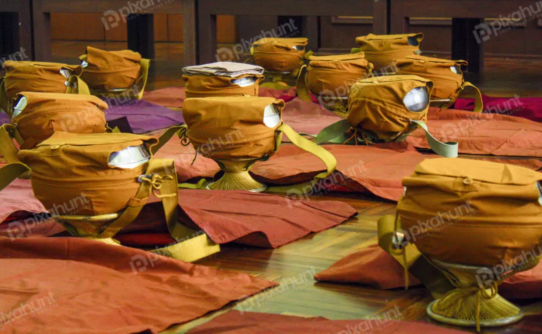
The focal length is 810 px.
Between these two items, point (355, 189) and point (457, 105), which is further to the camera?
point (457, 105)

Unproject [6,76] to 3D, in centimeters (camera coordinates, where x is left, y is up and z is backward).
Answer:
(132, 45, -404)

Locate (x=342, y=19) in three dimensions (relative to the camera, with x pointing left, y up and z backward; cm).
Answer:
(-81, 167, -916)

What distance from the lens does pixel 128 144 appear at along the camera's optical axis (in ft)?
6.96

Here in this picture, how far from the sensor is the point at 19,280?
1.91 meters

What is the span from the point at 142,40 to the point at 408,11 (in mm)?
3396

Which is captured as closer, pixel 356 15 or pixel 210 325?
pixel 210 325

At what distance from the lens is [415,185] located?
5.42 feet

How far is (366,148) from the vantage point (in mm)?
3414

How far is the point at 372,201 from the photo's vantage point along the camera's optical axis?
2.82m

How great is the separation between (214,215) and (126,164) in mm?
334

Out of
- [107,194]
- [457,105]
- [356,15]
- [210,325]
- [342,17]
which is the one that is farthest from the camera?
[342,17]

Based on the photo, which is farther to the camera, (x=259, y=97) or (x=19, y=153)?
(x=259, y=97)

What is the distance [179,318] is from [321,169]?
1.42 m

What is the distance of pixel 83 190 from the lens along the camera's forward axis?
207cm

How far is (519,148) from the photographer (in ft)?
11.6

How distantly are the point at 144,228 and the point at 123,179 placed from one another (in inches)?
10.6

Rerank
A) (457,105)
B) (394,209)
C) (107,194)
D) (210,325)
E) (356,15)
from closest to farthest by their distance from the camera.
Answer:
(210,325) → (107,194) → (394,209) → (457,105) → (356,15)

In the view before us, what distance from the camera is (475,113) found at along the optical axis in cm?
411

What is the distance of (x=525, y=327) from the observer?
1633mm

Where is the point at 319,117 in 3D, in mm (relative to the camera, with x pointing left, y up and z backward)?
(-270, 274, -4465)

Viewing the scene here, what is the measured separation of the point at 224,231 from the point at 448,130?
1904 millimetres

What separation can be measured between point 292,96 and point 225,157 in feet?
7.44
